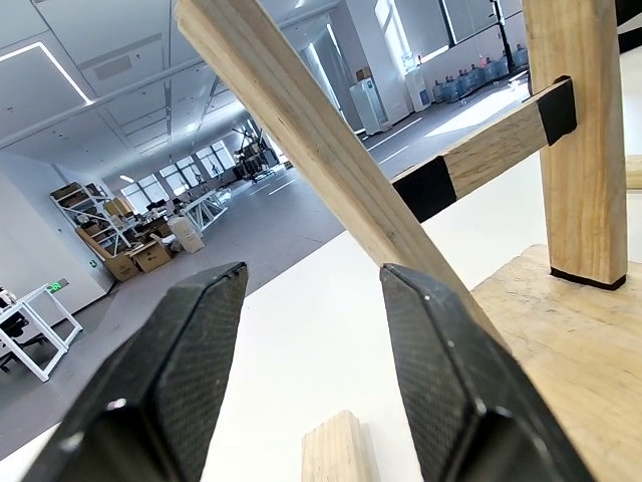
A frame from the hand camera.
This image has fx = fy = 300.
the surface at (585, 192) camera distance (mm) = 168
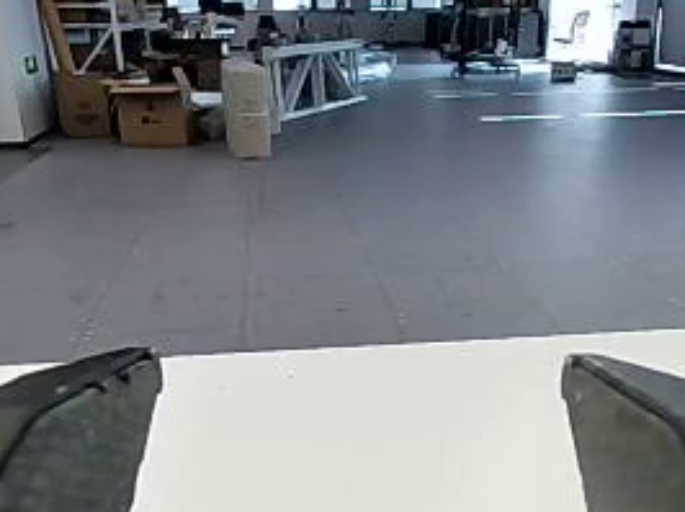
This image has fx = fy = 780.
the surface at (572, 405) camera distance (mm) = 94
